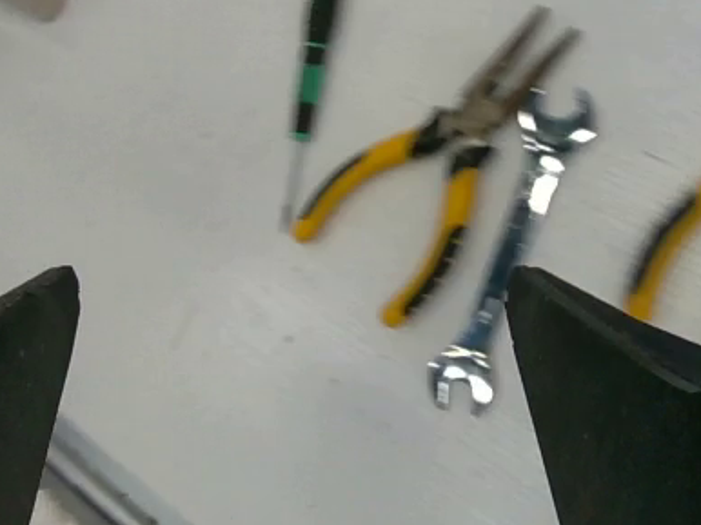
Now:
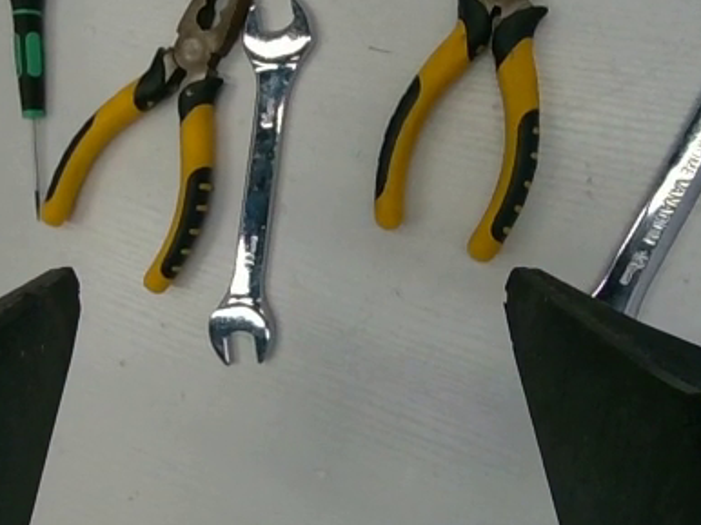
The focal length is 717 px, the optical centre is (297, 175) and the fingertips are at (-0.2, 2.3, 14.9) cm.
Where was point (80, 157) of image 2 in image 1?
[342, 187]
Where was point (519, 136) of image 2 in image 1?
out of view
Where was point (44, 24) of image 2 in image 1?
[327, 59]
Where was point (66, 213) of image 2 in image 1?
[313, 233]
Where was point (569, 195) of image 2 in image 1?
out of view
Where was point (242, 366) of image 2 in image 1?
[454, 413]
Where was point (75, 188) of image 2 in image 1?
[328, 212]
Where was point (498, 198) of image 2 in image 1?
out of view
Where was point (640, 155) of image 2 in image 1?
out of view
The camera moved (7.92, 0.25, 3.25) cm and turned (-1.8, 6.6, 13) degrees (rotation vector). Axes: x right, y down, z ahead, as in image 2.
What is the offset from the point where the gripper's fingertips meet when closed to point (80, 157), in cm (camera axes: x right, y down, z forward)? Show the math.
In image 1: (342, 187)
Lens distortion: small
Without the rotation = (342, 187) rotated by (1.8, -6.6, -13) degrees = (259, 164)
Disparity in x = 259 - 80 = 179 px
Pixels from centre = 259 - 297 = -38 px
Depth = (focal length * move right - pixels from centre * move ahead) / disparity = (717 * 7.92 - (-38) * 3.25) / 179 = (5678.64 - (-123.5)) / 179 = 5802.14 / 179 = 32.4 cm
Right of the camera = (x - centre x) * depth / focal length = (80 - 297) * 32.4 / 717 = -9.8 cm
Down from the camera = (y - centre y) * depth / focal length = (157 - 175) * 32.4 / 717 = -0.8 cm
From the fingertips = (right, down, depth) - fingertips = (-9.8, -0.8, 32.4) - (-0.2, 2.3, 14.9) = (-9.6, -3.1, 17.5) cm
Is that point where the fingertips would close? no
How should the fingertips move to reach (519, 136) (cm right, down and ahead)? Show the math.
In image 1: out of view, so can't triangulate
Depth by eye ≈ 26.0 cm
Right of the camera = (x - centre x) * depth / focal length = (519 - 297) * 26.0 / 717 = 8.1 cm
Down from the camera = (y - centre y) * depth / focal length = (136 - 175) * 26.0 / 717 = -1.4 cm
From the fingertips = (right, down, depth) - fingertips = (8.1, -1.4, 26.0) - (-0.2, 2.3, 14.9) = (8.3, -3.7, 11.1) cm
Is that point where the fingertips would close? no
